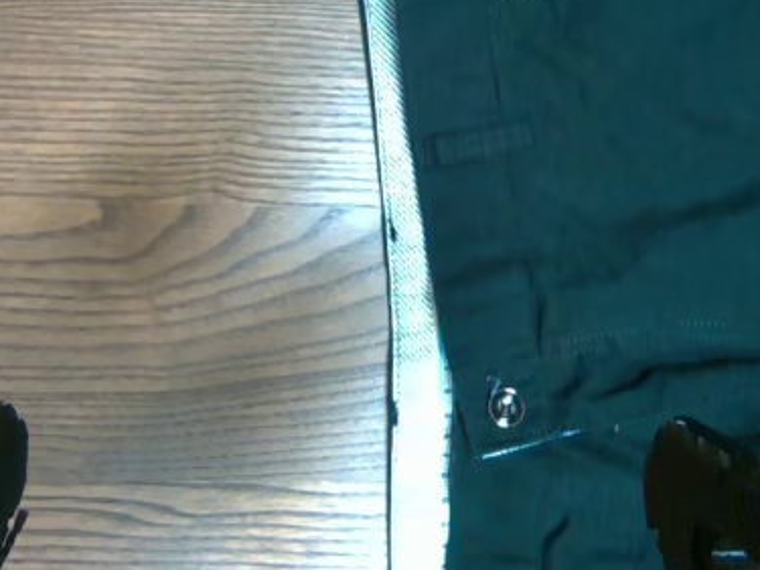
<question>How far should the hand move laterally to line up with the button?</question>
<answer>7.0 cm to the right</answer>
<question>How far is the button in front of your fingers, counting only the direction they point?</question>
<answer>14.6 cm</answer>
